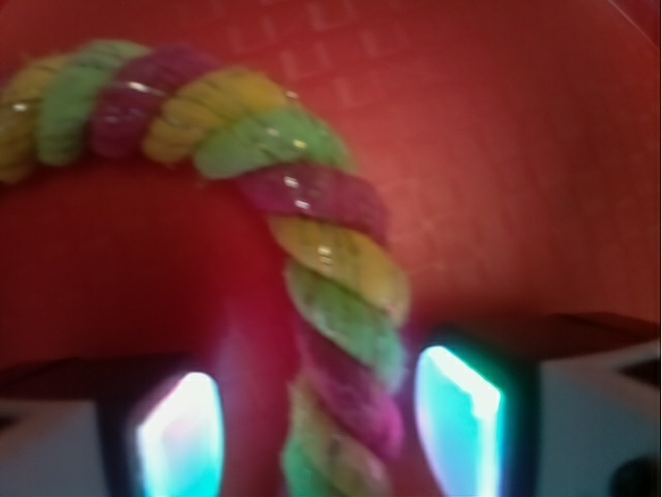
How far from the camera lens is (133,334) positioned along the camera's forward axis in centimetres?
6.1

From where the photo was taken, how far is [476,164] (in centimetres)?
6.4

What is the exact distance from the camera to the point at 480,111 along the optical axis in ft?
0.208

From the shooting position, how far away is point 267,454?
2.46 inches

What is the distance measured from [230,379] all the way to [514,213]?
62mm

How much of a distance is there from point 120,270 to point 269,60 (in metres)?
0.047

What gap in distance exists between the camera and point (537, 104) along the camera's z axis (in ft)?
0.210

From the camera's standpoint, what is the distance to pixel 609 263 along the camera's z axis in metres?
0.065

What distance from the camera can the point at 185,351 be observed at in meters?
0.062

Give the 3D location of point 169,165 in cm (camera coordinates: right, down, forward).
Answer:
(-2.6, -1.6, 6.1)

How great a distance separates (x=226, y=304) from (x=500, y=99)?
0.213ft

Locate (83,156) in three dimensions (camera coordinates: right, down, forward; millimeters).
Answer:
(-42, -18, 60)

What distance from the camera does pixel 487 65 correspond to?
0.064m

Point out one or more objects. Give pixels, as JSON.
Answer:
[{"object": "rope", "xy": [336, 300]}]

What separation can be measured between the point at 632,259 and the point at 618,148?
0.076 ft
